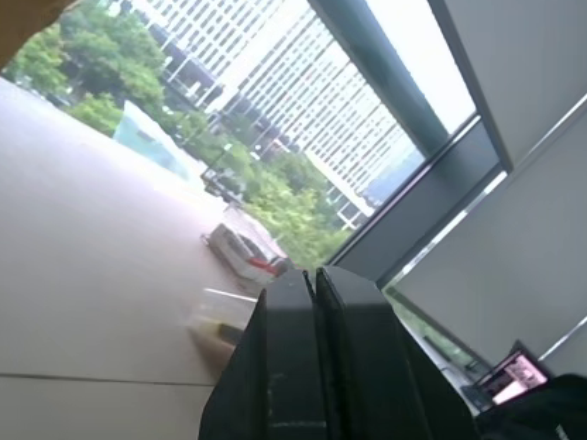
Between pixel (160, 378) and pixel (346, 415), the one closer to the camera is pixel (346, 415).
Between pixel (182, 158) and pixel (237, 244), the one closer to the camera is pixel (237, 244).
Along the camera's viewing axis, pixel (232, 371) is 2.7 in out.
